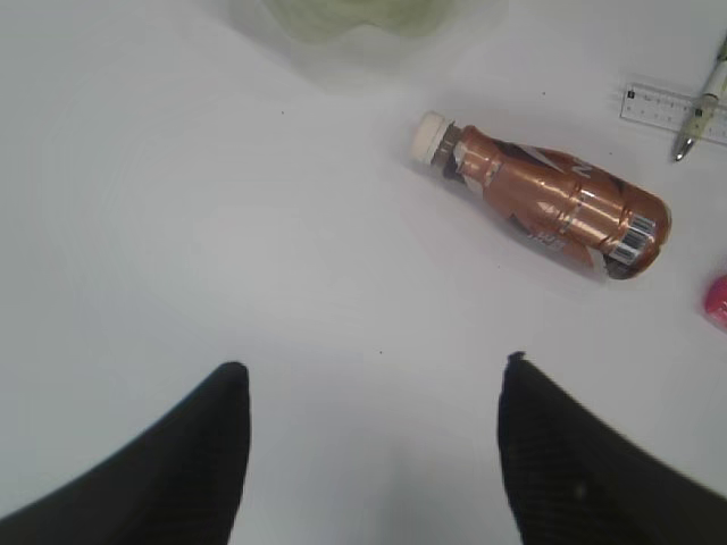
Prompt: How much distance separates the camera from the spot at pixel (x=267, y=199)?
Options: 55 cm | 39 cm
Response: 39 cm

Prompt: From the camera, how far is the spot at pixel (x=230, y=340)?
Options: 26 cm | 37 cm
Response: 37 cm

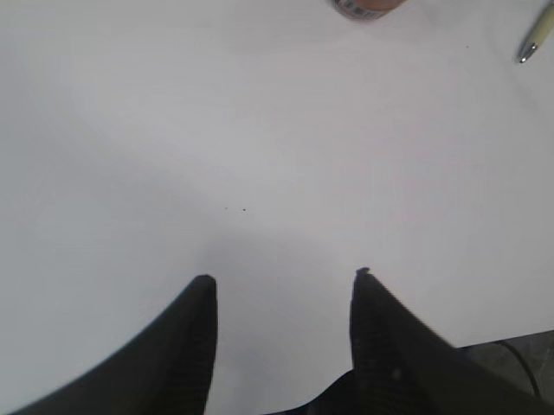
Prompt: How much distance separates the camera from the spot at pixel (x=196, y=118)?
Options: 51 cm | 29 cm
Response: 29 cm

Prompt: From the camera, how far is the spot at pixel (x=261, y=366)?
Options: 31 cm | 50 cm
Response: 31 cm

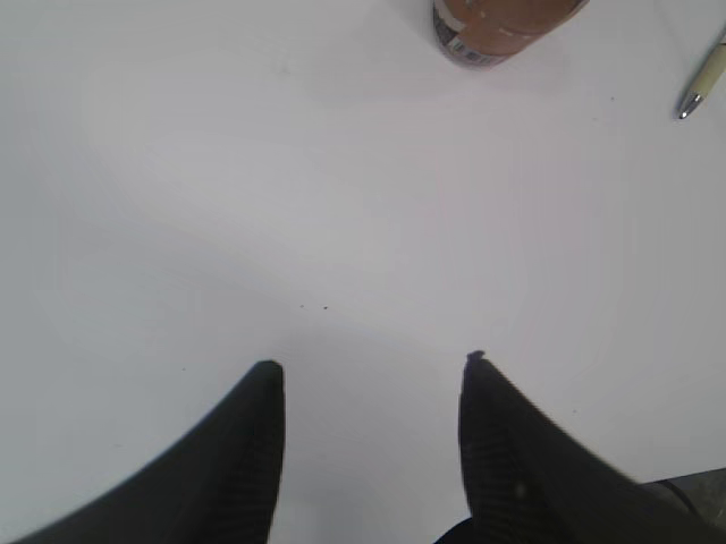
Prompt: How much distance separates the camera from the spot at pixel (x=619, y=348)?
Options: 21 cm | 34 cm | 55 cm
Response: 34 cm

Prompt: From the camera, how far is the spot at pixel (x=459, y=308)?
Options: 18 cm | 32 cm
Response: 32 cm

